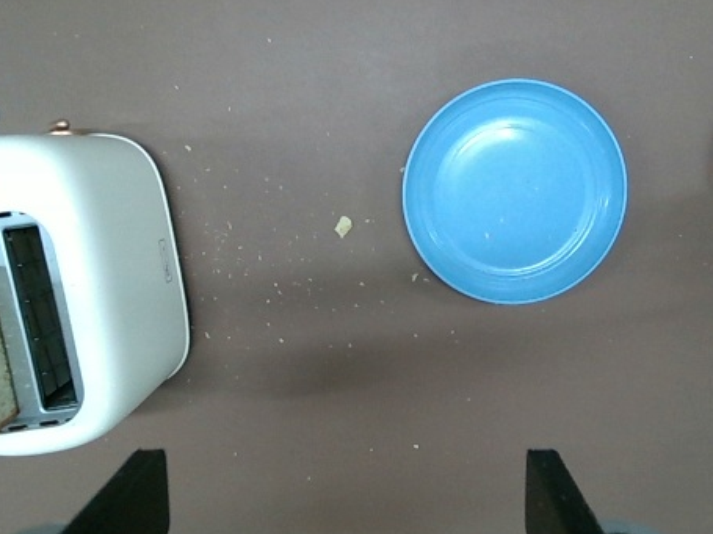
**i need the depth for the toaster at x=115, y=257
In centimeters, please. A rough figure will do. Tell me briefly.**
Looks like 44 centimetres.

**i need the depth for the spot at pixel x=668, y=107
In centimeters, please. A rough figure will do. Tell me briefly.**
Looks like 53 centimetres.

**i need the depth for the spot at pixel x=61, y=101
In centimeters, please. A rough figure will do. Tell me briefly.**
Looks like 55 centimetres.

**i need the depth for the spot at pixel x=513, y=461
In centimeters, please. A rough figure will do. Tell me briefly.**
Looks like 60 centimetres.

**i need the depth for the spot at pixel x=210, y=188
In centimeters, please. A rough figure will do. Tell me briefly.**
Looks like 56 centimetres.

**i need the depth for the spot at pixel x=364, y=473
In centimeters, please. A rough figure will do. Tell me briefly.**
Looks like 61 centimetres.

